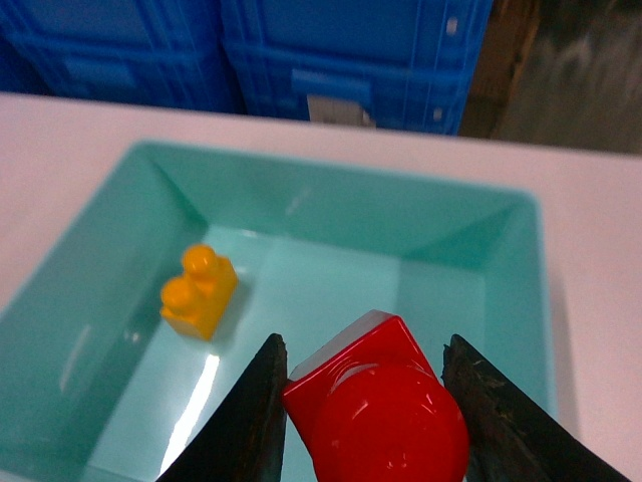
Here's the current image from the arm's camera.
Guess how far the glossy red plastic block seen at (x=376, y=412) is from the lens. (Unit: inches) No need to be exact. 3 in
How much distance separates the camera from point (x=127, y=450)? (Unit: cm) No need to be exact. 29 cm
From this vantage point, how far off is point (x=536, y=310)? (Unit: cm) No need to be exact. 24 cm
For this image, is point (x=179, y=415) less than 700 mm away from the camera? yes
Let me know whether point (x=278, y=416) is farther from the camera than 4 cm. yes
